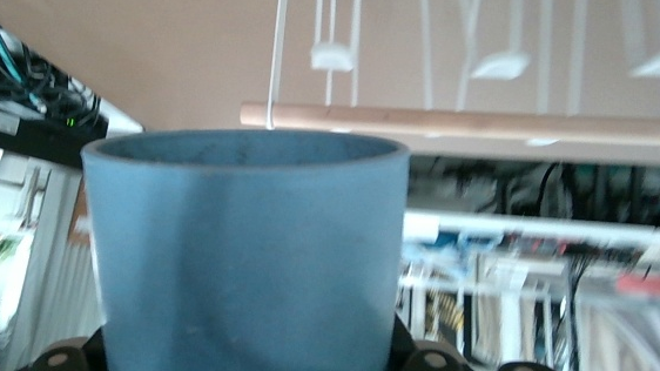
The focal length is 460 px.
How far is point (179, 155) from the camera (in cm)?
14.1
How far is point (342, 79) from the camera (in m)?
0.62
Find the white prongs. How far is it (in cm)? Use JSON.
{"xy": [502, 63], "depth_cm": 20.9}
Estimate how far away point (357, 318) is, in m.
0.09
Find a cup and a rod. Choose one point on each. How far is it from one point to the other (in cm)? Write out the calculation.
Cup: at (246, 275), depth ≈ 8.0 cm
Rod: at (460, 121), depth ≈ 24.5 cm
Difference across the image ≈ 10.7 cm
Depth difference = 24.5 - 8.0 = 16.5 cm
Total distance = √(difference across the image² + depth difference²) = √(10.7² + 16.5²) = 19.7 cm
